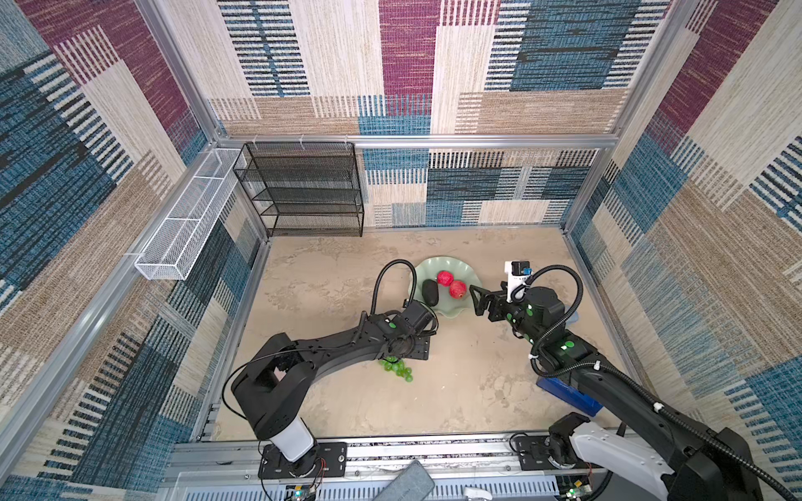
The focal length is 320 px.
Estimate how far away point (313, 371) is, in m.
0.471
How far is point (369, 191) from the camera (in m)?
1.142
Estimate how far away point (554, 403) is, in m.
0.827
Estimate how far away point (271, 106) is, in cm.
89.1
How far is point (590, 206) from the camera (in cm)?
113.5
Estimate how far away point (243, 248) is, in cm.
112.3
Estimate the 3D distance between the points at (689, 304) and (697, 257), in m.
0.113
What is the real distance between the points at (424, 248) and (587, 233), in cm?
59.8
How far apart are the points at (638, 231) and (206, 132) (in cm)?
126.9
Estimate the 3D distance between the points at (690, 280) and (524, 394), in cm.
47.7
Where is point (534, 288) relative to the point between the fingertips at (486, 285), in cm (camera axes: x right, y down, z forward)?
5.1, -0.8, -17.9
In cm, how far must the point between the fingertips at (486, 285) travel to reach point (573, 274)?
22.5
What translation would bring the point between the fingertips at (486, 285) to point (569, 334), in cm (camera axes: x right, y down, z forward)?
11.7, 8.2, -18.1
